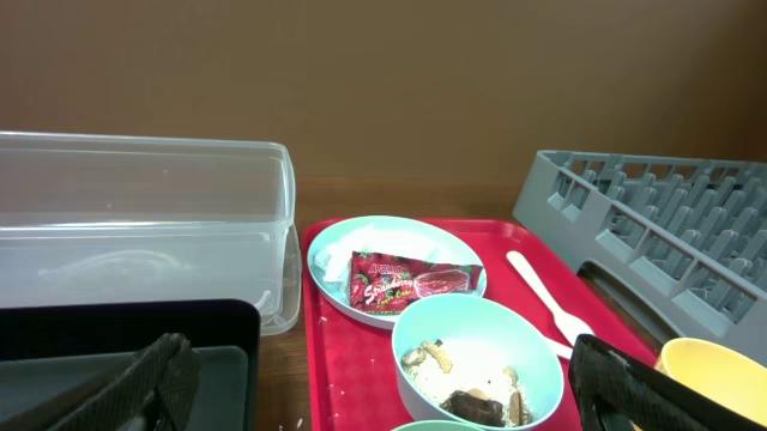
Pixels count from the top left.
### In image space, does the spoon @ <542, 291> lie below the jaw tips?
no

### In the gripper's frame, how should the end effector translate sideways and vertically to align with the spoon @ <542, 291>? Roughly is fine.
right: 17 centimetres and down: 18 centimetres

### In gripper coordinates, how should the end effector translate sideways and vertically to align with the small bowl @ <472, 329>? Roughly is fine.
right: 7 centimetres and down: 16 centimetres

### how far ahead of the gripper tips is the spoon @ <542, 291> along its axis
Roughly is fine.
27 centimetres

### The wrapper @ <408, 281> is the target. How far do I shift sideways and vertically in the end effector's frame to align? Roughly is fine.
right: 2 centimetres and down: 15 centimetres

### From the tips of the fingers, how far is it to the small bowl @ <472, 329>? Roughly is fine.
25 centimetres

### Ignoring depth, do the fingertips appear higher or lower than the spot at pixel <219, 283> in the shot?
lower

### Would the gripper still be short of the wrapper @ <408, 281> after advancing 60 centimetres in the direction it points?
no

